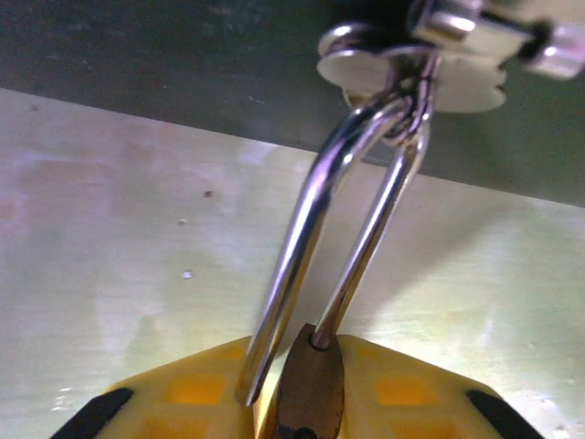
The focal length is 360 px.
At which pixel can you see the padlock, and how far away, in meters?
[312,385], 0.079 meters

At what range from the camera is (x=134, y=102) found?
83 millimetres

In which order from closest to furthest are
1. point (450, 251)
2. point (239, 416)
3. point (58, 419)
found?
1. point (239, 416)
2. point (58, 419)
3. point (450, 251)

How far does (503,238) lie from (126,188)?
0.110 m

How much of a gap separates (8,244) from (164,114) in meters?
0.048

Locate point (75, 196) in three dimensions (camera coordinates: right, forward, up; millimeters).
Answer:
(-53, 87, 6)

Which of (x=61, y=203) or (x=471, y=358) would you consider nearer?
(x=61, y=203)

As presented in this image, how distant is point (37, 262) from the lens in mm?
86

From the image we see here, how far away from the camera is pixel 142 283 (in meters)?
0.090

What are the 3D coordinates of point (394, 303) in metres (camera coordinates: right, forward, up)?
(0.029, 0.104, -0.024)

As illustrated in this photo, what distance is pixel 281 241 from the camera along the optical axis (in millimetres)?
97

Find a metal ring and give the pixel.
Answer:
(411, 119)

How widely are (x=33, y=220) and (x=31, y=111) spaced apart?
26 mm

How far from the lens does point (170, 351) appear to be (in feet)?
0.300

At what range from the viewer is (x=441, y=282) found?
0.107 metres

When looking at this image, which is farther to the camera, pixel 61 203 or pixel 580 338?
pixel 580 338

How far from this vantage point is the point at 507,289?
11.1cm

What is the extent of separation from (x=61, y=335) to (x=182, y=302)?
29 millimetres

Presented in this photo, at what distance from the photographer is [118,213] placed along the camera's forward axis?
0.089 meters
